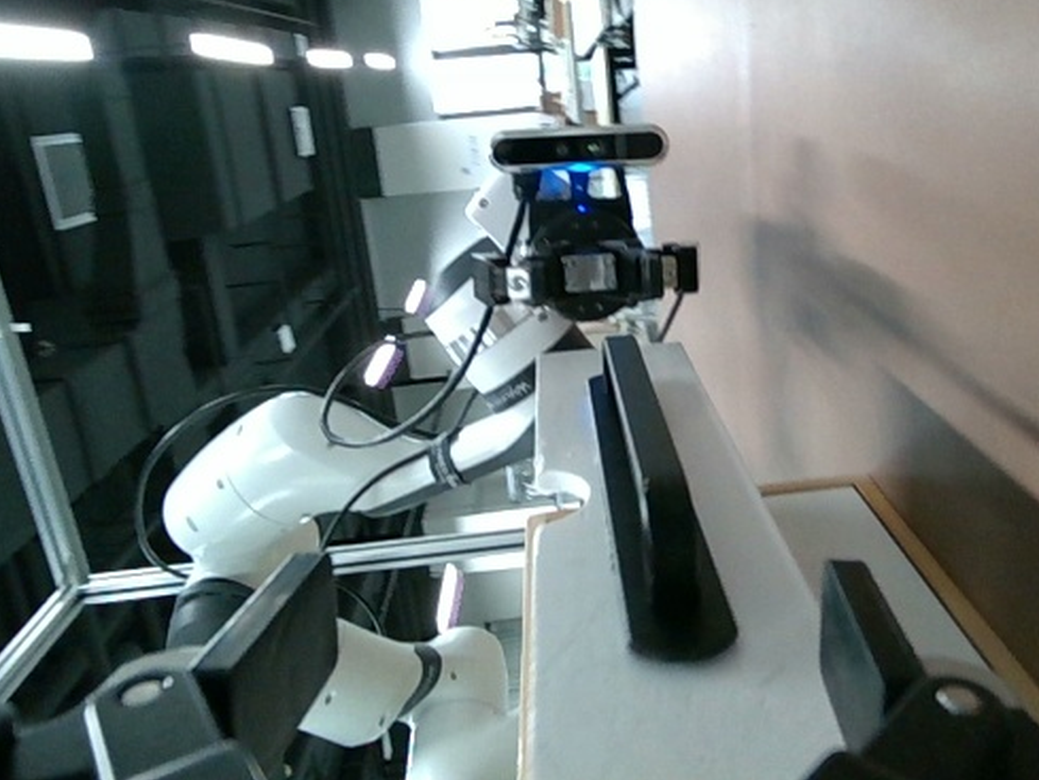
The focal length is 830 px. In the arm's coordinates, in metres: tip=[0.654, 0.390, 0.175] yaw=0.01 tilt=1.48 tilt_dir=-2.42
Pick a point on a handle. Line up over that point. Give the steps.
Handle: pixel (655, 506)
Where the gripper would land: right of the image
Offset right in the image ≈ -0.054 m
Offset up in the image ≈ -0.083 m
Image right, in the arm's axes = (cos(yaw), sin(yaw)) = (cos(0.01), sin(0.01)) = (1.000, 0.010)
Image up, in the arm's axes = (-sin(yaw), cos(yaw)) = (-0.010, 1.000)
Move = offset right * image right + offset up * image up = -0.054 * (1.000, 0.010) + (-0.083) * (-0.010, 1.000) = (-0.053, -0.084) m
New position = tip + move = (0.654, 0.390) + (-0.053, -0.084) = (0.601, 0.306) m
Length of the move = sqrt((-0.053)^2 + (-0.084)^2) = 0.099 m
Lined up to begin with (within 0.02 m)? 0.099 >= 0.02, so no
